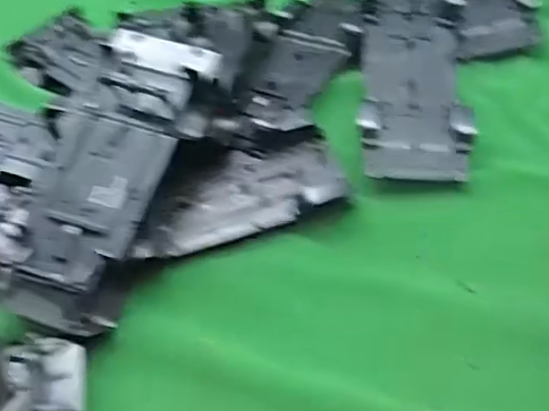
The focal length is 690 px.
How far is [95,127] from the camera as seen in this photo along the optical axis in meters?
0.447

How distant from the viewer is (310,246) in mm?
447

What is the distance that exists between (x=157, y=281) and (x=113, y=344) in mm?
48

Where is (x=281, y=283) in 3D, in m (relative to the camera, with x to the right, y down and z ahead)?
(0.005, 0.049, 0.430)

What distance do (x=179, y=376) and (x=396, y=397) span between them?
0.123 m

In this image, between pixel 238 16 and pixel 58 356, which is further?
pixel 238 16

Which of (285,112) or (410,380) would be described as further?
(285,112)

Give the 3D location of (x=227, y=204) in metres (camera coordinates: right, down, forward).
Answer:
(-0.031, -0.001, 0.462)

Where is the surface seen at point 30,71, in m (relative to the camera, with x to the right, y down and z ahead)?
(-0.202, -0.111, 0.594)

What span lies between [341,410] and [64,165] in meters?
0.227

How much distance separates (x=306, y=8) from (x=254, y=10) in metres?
0.048

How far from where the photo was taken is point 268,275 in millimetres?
434

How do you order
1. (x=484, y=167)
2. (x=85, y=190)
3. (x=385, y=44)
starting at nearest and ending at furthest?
1. (x=85, y=190)
2. (x=484, y=167)
3. (x=385, y=44)

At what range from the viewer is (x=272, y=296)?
1.393ft

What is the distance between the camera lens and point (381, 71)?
51.5 cm

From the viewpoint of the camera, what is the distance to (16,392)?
379 millimetres

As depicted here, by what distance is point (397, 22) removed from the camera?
0.537 metres

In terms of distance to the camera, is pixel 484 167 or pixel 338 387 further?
pixel 484 167

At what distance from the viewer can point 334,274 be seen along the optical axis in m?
0.432

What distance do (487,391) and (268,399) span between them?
4.82 inches

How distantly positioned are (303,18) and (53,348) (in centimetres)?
33.7

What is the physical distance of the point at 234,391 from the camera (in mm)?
392

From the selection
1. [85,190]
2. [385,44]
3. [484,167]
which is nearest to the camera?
[85,190]
